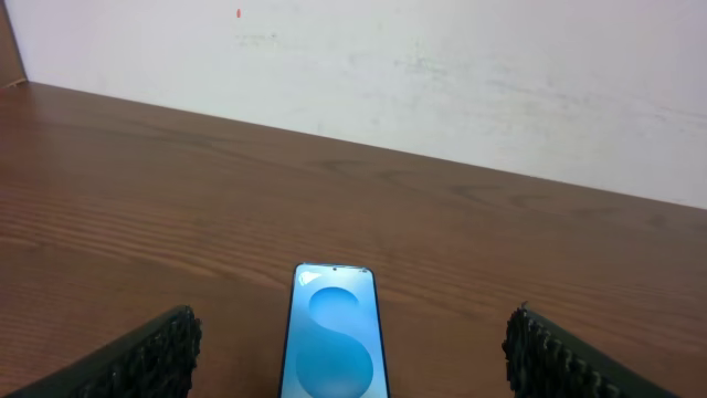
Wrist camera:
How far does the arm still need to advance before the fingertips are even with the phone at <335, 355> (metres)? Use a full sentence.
Only counting the approach direction, the phone at <335, 355> is forward of the fingertip plane by 0.118 m.
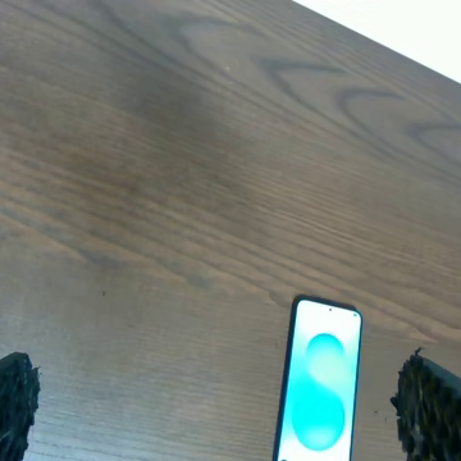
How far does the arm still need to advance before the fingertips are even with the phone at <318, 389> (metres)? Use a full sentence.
Only counting the approach direction, the phone at <318, 389> is forward of the fingertip plane by 0.207 m.
